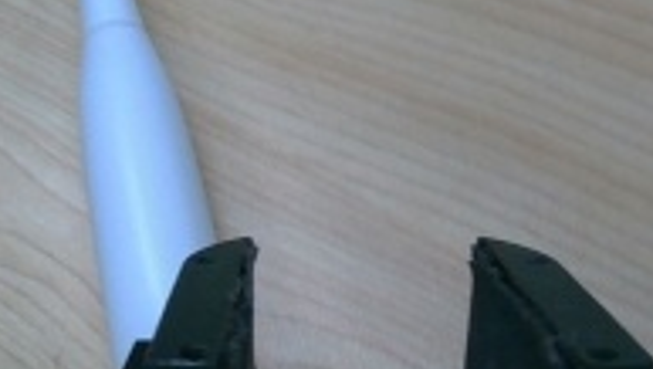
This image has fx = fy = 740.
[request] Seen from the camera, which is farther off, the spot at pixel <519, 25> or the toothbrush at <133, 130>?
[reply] spot at pixel <519, 25>
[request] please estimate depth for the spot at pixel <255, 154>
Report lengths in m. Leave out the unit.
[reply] 0.18
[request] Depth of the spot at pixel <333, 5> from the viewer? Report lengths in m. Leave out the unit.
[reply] 0.20
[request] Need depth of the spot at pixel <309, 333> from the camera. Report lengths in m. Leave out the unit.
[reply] 0.15
